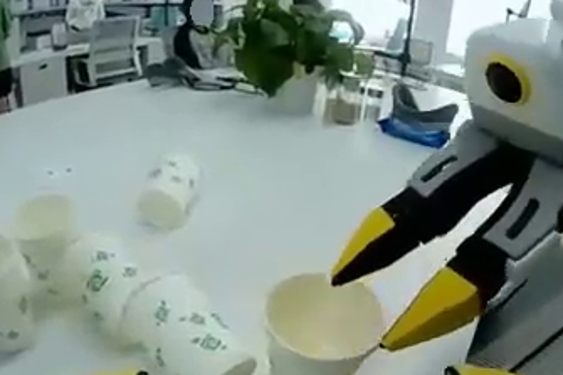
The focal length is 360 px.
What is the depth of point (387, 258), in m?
0.195
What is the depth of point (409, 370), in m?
0.264
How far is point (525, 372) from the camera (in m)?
0.220
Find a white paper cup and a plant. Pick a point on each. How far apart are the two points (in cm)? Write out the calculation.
White paper cup: pixel (172, 189), depth ≈ 38.4 cm
Plant: pixel (279, 42), depth ≈ 72.3 cm
Difference across the image ≈ 35.6 cm
Depth difference = 72.3 - 38.4 = 33.9 cm
Total distance = sqrt(difference across the image^2 + depth difference^2) = sqrt(35.6^2 + 33.9^2) = 49.2 cm
